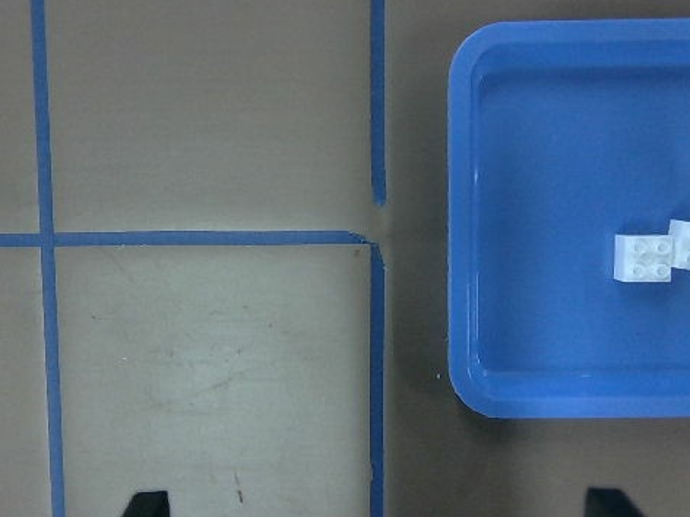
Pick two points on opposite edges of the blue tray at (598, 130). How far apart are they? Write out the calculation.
Actual size ≈ 26.3 cm
Edges: (620, 21), (620, 415)
Size in the image = 415 − 21 = 394 px
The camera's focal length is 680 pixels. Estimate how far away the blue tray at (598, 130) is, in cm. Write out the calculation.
Distance = focal length × actual size / size in the image = 680 × 26.3 / 394 = 45.4 cm
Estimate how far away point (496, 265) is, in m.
0.487
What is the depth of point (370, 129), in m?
0.483
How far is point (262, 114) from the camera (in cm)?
48.5
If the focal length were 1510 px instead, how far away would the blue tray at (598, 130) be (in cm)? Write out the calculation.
Distance = focal length × actual size / size in the image = 1510 × 26.3 / 394 = 100.8 cm
